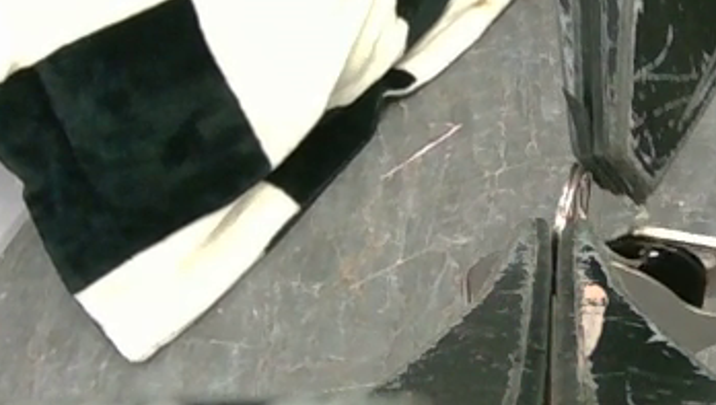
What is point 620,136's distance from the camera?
13.8 cm

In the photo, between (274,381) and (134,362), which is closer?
(274,381)

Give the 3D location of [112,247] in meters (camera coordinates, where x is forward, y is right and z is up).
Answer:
(0.636, -0.154, -0.027)

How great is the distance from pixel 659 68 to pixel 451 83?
54.7 centimetres

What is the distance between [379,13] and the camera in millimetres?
660

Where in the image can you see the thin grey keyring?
(570,202)

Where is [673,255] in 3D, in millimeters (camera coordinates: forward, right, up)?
(153, 56, -10)

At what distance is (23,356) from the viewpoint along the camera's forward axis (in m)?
0.683

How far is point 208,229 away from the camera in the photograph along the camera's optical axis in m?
0.643

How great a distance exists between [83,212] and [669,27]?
21.35 inches

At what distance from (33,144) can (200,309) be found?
0.486 feet

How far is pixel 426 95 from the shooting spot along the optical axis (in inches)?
26.85

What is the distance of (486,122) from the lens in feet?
2.103

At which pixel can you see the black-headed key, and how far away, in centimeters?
(667,264), 15.3 centimeters

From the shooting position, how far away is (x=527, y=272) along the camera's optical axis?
11.7 cm

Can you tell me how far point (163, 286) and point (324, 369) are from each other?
0.132 metres

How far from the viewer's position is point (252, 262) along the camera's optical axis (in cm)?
64.5

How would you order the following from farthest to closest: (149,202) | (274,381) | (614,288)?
(149,202) > (274,381) > (614,288)

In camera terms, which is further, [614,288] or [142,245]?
[142,245]
